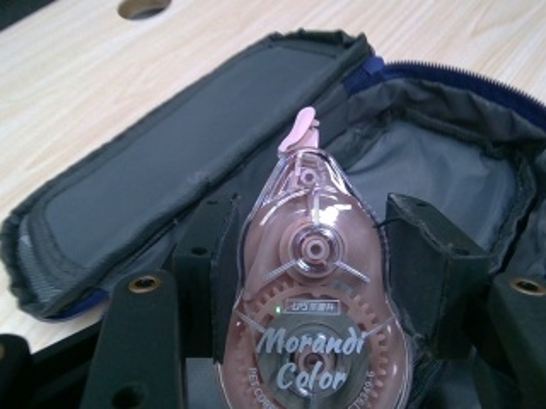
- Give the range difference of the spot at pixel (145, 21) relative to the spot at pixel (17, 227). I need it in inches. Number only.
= 4.7
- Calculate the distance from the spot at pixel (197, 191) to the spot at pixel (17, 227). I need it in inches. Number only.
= 4.4
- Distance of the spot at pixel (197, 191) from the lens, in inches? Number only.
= 6.6
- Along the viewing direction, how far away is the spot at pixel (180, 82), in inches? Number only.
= 10.7
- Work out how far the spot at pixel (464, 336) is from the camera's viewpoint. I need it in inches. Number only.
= 2.8
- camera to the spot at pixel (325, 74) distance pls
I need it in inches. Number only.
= 7.5
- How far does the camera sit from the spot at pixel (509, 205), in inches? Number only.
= 6.9
